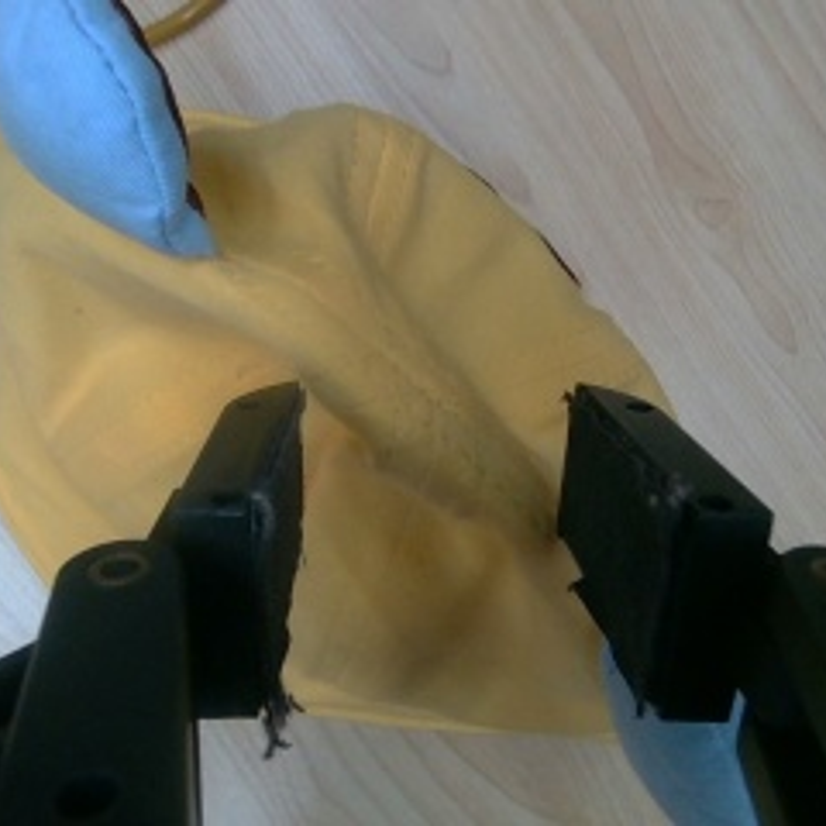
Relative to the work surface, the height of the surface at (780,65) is 0 mm.
